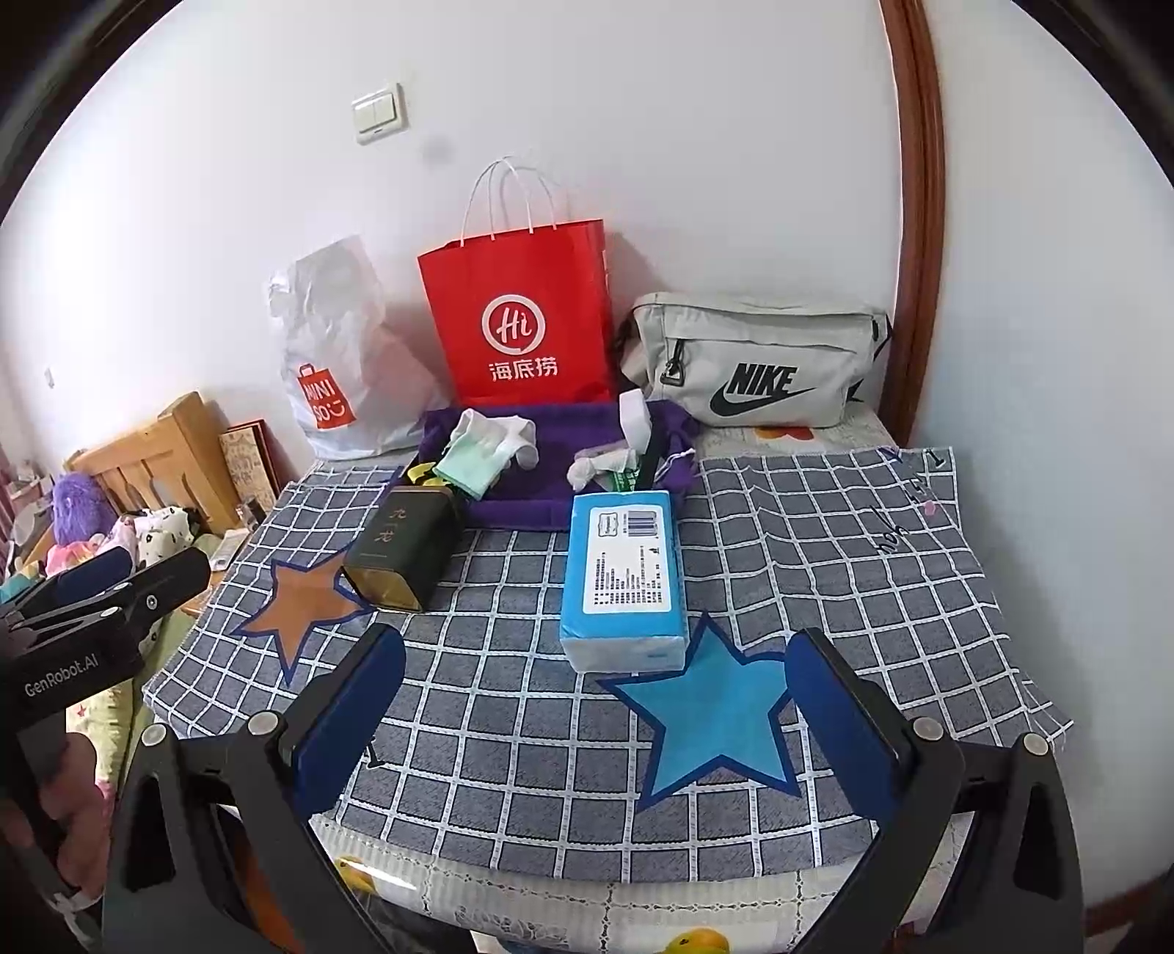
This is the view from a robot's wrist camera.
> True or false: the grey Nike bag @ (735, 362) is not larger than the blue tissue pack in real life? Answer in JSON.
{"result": "false"}
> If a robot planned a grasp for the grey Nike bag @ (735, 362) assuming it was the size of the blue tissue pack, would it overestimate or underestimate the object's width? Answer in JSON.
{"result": "underestimate"}
